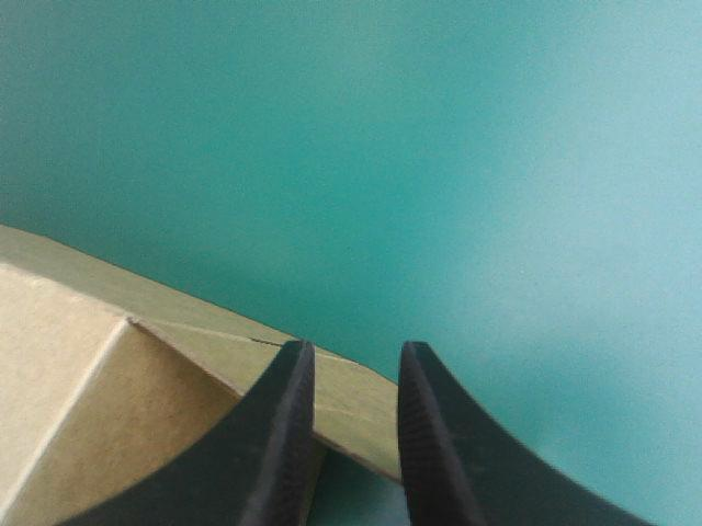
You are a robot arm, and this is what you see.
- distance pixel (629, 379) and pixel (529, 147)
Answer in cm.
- 12.8 centimeters
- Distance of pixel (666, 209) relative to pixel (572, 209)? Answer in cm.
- 4.2 centimeters
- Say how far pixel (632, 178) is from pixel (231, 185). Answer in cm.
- 23.8 centimeters
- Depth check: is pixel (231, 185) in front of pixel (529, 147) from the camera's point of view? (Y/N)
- N
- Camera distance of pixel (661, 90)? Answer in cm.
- 27.7 centimeters
